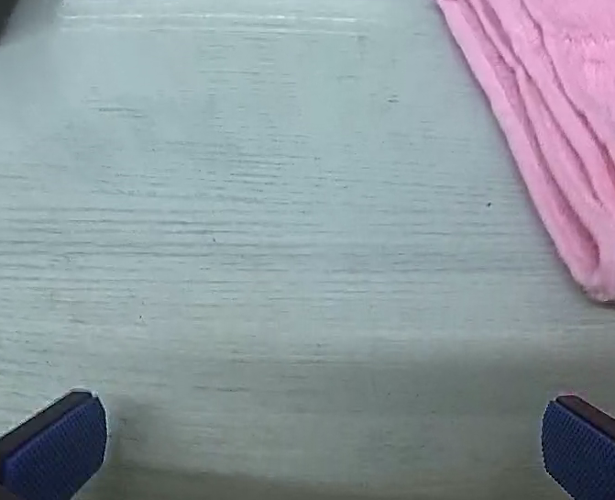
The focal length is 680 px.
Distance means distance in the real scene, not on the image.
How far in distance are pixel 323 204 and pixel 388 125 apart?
1.61 inches

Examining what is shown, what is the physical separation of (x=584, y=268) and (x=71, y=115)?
17.4 cm

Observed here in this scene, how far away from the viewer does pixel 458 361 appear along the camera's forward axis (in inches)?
6.87

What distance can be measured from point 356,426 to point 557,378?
55mm

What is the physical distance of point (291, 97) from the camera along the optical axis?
0.23 m

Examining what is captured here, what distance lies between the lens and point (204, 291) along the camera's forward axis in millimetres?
186

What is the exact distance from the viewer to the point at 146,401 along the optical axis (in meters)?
0.17

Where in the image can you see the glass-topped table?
(189, 183)

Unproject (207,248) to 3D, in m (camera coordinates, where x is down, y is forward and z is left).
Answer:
(-0.001, 0.195, 0.029)

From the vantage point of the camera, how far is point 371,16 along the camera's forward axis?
263mm

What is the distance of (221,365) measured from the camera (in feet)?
0.57

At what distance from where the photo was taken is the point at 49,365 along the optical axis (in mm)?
171

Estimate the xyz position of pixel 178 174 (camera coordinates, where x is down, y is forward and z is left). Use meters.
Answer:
(-0.023, 0.211, 0.040)

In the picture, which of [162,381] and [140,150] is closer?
[162,381]

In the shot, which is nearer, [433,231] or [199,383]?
[199,383]

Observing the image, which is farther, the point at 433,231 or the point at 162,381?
the point at 433,231

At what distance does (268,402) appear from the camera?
0.549 ft

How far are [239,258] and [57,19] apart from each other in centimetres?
14.7
